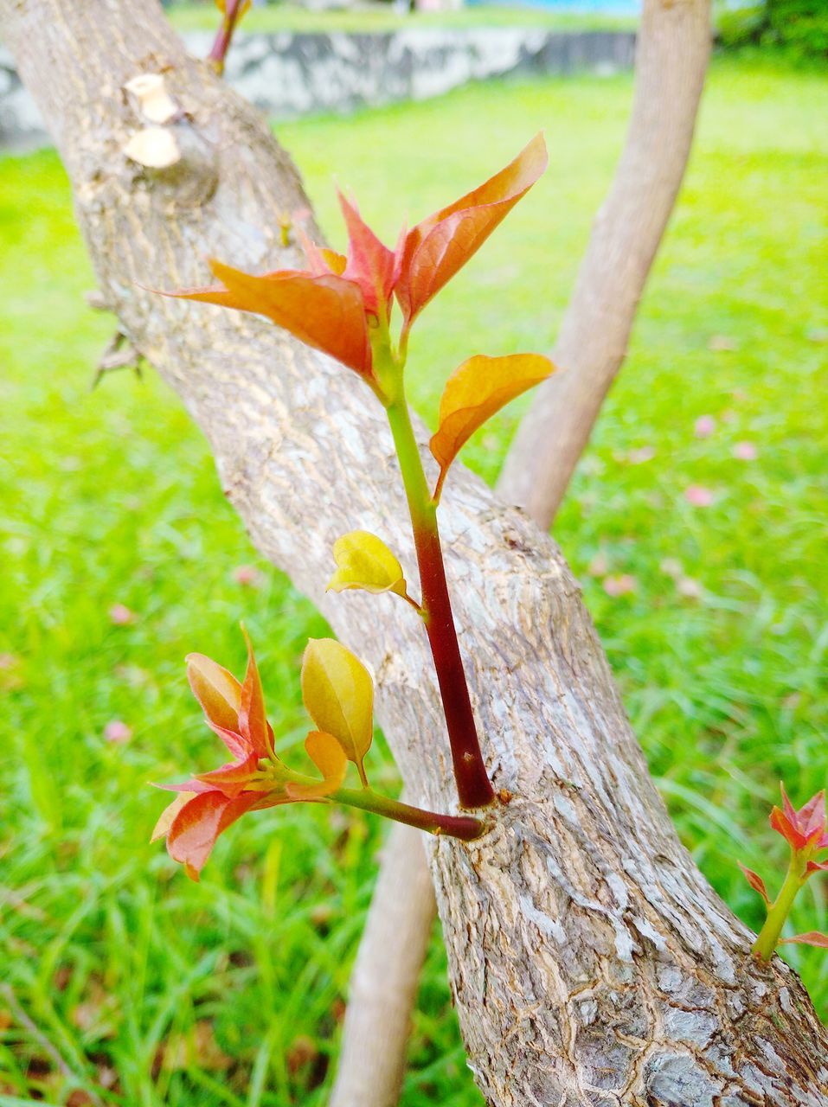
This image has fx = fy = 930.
Looking at the yellow leaf @ x=339, y=696, how wide is it?
Roughly 15 mm.
Which is larger when measured along its greatest length, the yellow leaf @ x=339, y=696 or the green stem @ x=439, y=612?
The green stem.
How wide is the green stem @ x=439, y=612 where the fingers would close on it?
Roughly 6 mm.
distance camera the green stem @ x=439, y=612
Roughly 188 mm.
